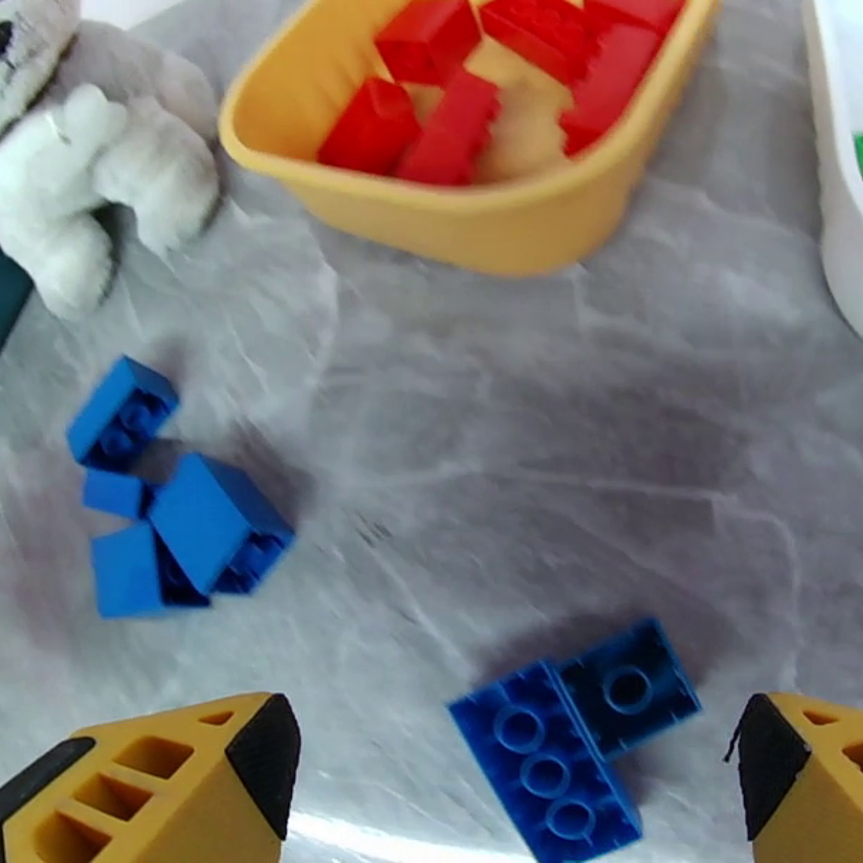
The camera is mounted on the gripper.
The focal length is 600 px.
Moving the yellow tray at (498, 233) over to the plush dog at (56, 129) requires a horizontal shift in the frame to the left.
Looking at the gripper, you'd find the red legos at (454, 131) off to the left in this shot.
